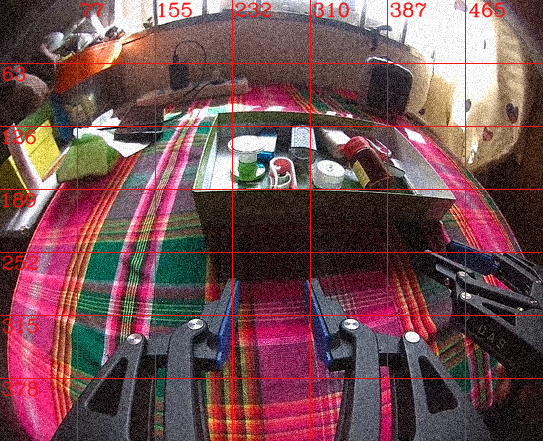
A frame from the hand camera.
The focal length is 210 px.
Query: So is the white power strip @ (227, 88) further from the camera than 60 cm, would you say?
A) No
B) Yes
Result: A
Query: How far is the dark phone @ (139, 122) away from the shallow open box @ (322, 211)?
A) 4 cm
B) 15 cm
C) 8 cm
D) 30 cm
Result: D
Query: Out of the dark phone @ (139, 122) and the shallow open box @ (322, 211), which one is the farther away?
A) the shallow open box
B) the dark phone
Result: B
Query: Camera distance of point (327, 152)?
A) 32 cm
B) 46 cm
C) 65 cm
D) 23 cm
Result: D
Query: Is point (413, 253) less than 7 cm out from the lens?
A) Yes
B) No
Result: B
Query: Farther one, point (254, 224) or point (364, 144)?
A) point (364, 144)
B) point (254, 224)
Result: A
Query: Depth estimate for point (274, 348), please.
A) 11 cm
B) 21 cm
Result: A
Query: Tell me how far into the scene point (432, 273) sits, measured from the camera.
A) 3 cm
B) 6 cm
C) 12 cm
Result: C
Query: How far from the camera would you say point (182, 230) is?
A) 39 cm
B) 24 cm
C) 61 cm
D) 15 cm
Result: D
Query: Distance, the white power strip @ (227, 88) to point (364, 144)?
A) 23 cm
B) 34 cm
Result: B
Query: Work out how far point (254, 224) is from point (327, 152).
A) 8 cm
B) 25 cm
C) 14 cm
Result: C
